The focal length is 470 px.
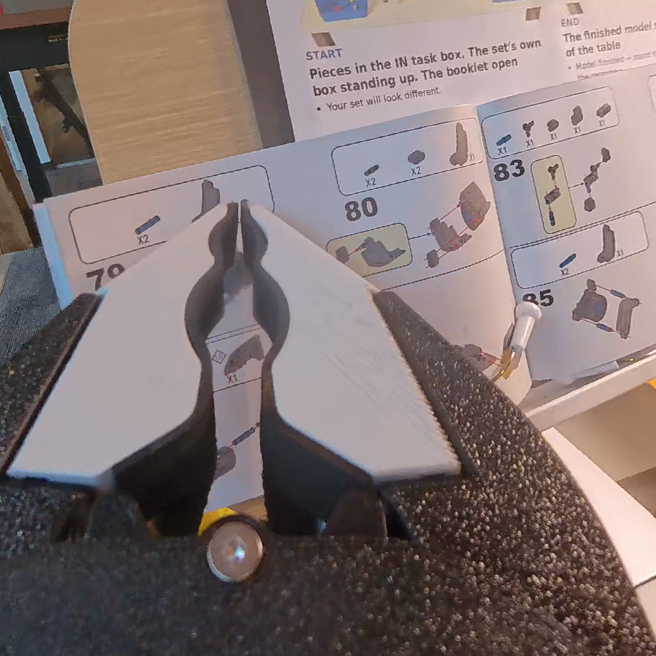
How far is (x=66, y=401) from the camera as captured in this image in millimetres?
70

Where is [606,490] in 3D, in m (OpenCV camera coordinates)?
(0.184, 0.105, 0.390)

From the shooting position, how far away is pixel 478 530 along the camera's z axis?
0.067 metres

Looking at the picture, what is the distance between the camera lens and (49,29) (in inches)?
40.48

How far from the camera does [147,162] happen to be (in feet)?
0.511

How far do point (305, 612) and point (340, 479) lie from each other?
0.021 m

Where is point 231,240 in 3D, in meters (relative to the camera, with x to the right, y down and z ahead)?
(-0.028, -0.025, 0.122)

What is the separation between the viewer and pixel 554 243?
22.5 cm

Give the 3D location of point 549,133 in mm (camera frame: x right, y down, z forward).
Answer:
(94, -88, 215)

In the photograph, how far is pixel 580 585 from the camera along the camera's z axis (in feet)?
0.211

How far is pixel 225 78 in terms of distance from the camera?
162mm

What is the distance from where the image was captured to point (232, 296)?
0.542ft

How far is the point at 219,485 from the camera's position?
180 millimetres
